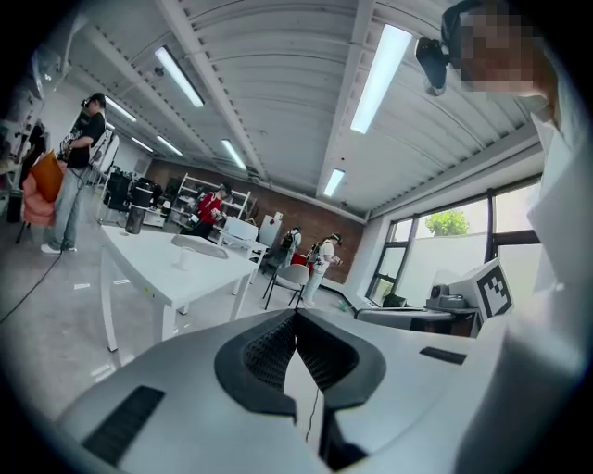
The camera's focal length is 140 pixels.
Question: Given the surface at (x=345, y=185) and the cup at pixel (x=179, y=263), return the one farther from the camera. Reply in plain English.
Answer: Of the surface at (x=345, y=185) and the cup at pixel (x=179, y=263), the more remote from the camera is the surface at (x=345, y=185).

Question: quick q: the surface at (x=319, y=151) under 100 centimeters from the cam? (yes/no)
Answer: No.

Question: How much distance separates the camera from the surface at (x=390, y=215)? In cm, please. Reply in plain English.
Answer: Relative to the camera, the surface at (x=390, y=215) sits at a depth of 321.9 centimeters.

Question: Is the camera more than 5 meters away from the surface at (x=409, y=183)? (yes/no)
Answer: No.

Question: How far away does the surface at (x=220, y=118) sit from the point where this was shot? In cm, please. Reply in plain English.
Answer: The camera is separated from the surface at (x=220, y=118) by 224.5 centimeters.

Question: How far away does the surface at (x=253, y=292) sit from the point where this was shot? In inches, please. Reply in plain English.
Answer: The surface at (x=253, y=292) has a depth from the camera of 90.6 inches.

